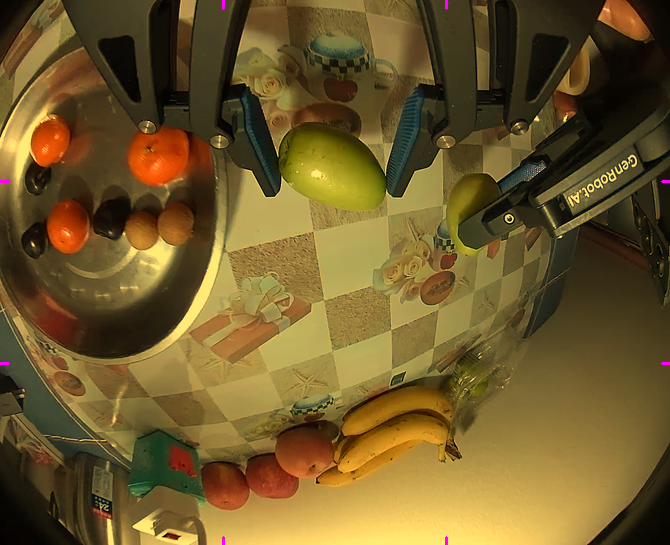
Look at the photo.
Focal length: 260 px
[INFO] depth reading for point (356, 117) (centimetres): 17.6
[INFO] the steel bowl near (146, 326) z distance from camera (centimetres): 14.7
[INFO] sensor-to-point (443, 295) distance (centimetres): 27.9
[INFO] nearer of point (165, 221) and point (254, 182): point (165, 221)
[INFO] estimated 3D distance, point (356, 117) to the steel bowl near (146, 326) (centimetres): 22.4
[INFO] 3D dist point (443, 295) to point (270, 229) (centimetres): 20.8
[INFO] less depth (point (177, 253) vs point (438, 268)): point (177, 253)
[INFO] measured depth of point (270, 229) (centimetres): 18.2
